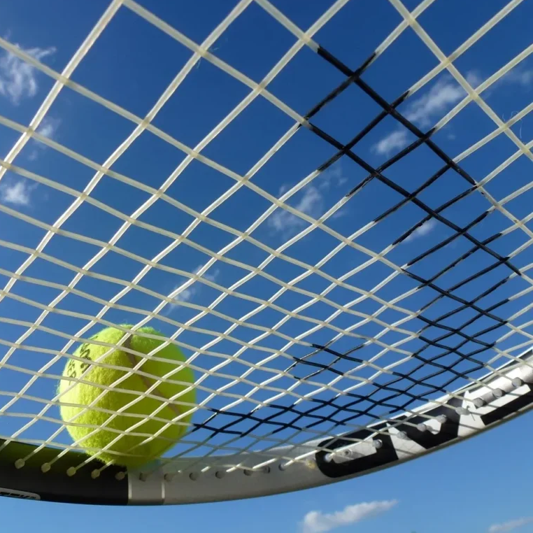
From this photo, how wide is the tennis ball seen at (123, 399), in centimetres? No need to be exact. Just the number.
7

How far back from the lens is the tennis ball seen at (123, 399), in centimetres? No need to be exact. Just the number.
38

